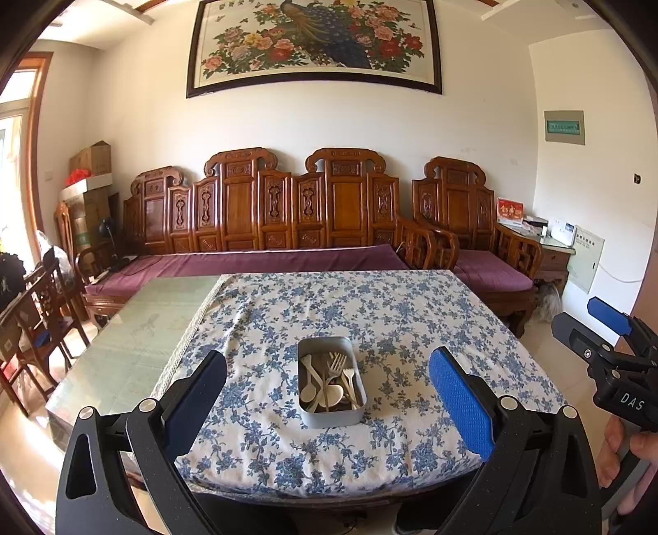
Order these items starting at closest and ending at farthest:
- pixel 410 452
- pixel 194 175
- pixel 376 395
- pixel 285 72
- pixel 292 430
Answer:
pixel 410 452 → pixel 292 430 → pixel 376 395 → pixel 285 72 → pixel 194 175

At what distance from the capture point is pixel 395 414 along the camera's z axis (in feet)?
1.434

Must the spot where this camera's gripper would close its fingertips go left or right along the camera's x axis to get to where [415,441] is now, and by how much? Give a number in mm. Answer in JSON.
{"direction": "right", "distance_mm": 158}

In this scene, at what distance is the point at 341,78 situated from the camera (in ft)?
4.189

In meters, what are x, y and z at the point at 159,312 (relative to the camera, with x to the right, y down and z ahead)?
(-0.584, 0.114, 0.730)

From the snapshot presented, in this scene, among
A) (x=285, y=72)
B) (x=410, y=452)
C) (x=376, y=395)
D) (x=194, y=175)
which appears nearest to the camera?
(x=410, y=452)

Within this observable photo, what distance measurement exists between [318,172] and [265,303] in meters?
1.062

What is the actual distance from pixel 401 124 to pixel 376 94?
0.907 ft

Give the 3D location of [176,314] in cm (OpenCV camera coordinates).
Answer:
(-50.7, 11.4, 73.1)

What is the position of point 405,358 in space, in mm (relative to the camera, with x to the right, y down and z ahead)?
(188, 191, 581)

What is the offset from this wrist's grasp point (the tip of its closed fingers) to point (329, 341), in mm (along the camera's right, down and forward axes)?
(3, 109, 452)

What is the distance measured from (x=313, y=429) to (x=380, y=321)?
39.6 cm

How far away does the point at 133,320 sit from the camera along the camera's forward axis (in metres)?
0.677

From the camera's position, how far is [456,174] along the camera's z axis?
5.026 feet

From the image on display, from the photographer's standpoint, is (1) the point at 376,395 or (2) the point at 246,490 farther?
(1) the point at 376,395

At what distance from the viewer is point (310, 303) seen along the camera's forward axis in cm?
81.1

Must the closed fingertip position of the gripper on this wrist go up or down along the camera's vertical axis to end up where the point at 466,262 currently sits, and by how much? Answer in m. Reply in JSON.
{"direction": "up", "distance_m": 0.142}

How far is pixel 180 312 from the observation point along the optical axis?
740mm

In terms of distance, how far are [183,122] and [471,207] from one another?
2.190m

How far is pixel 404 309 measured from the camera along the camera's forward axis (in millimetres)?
775

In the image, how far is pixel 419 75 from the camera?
1246 millimetres

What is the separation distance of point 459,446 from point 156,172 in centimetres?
218.0

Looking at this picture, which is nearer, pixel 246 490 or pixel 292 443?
pixel 246 490

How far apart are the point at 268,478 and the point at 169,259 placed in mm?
1597

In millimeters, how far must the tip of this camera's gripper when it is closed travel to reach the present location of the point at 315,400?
385

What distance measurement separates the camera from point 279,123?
141.3cm

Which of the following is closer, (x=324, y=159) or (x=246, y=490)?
(x=246, y=490)
